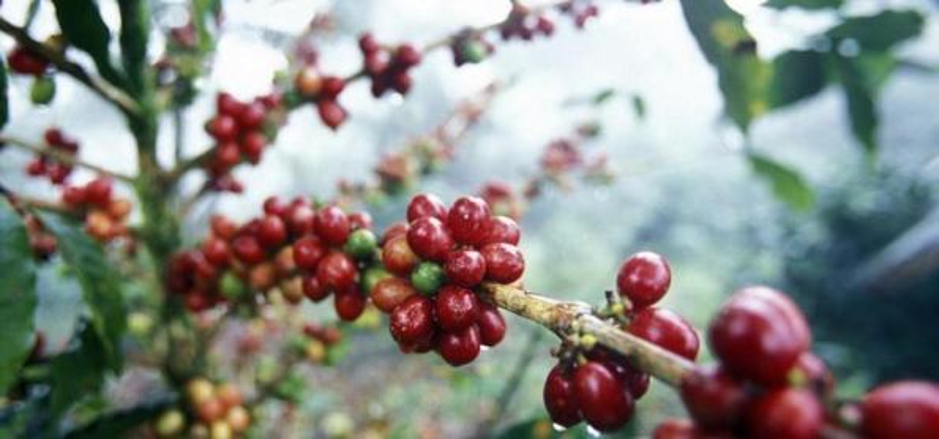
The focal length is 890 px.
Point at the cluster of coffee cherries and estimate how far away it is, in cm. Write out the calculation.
Pixel: (278, 258)
Edge pixels: (169, 270), (374, 247)
Size in pixels = √((374 − 169)² + (270 − 247)²) = 206 px
Real size ≈ 6.8 cm
Distance = focal length × real size ÷ size in pixels = 890 × 6.8 ÷ 206 = 29.4 cm
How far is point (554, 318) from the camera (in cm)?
19.6
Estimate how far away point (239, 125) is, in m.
0.33
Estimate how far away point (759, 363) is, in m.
0.16
